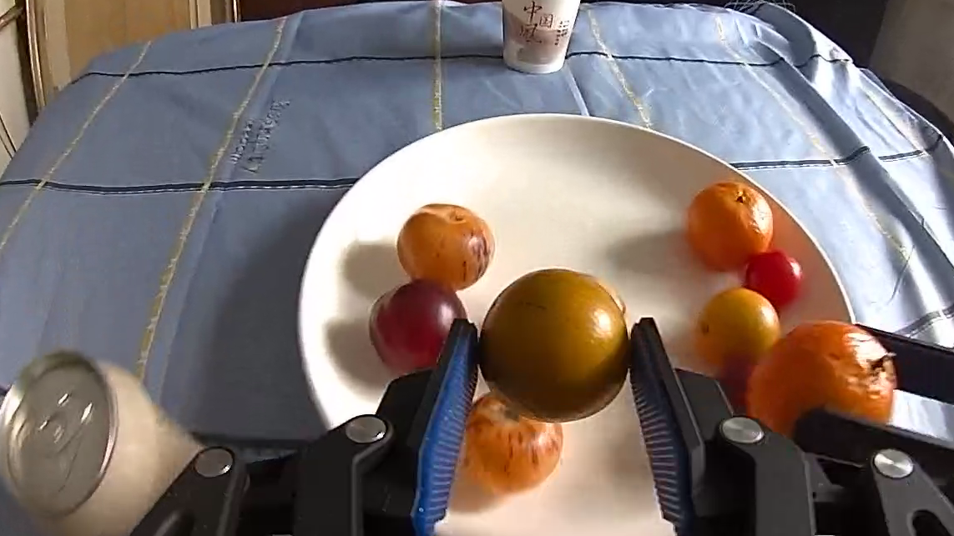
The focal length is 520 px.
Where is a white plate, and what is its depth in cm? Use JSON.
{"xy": [559, 158], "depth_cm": 31.0}
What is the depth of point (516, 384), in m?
0.108
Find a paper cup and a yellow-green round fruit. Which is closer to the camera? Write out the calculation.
Paper cup: pixel (542, 15), depth ≈ 38.5 cm
Yellow-green round fruit: pixel (555, 342), depth ≈ 10.7 cm
Compare the depths: 10.7 < 38.5
Answer: yellow-green round fruit
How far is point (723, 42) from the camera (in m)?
0.534
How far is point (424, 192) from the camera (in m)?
0.268
